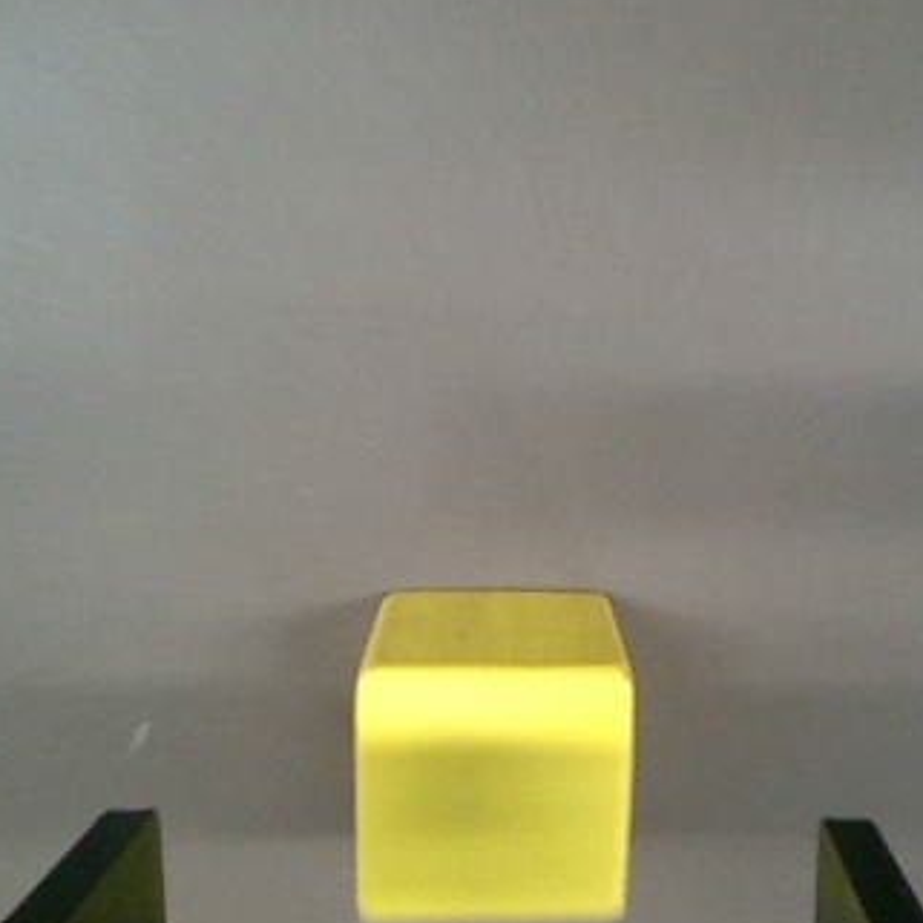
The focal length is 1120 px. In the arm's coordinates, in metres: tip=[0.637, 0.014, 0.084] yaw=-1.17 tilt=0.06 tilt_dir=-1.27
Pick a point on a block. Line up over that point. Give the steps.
Block: pixel (493, 694)
Going straight down, the gripper lands at: (499, 743)
Offset right in the image ~ -0.001 m
Offset up in the image ~ 0.009 m
Image right, in the arm's axes = (cos(yaw), sin(yaw)) = (cos(-1.17), sin(-1.17)) = (0.390, -0.921)
Image up, in the arm's axes = (-sin(yaw), cos(yaw)) = (0.921, 0.390)
Move = offset right * image right + offset up * image up = -0.001 * (0.390, -0.921) + 0.009 * (0.921, 0.390) = (0.008, 0.004) m
Goal = tip + move = (0.637, 0.014) + (0.008, 0.004) = (0.645, 0.018) m
Length of the move = sqrt(0.008**2 + 0.004**2) = 0.009 m
Lined up to begin with (within 0.02 m)? 0.009 < 0.02, so yes
